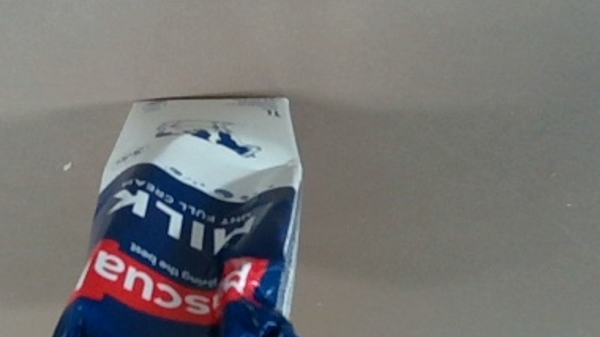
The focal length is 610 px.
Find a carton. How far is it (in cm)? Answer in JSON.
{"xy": [191, 253], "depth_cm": 16.2}
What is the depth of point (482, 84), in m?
0.29
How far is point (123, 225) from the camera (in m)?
0.16
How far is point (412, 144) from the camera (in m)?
0.30
